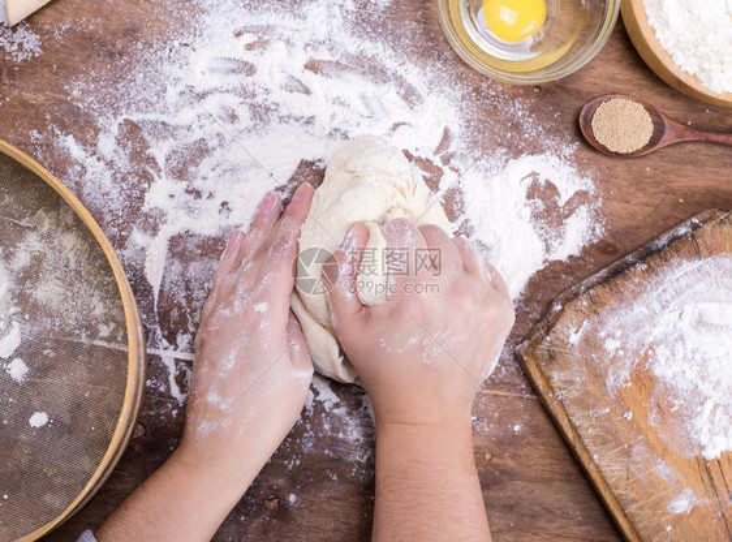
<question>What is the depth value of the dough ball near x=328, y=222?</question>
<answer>roughly 43.8 centimeters</answer>
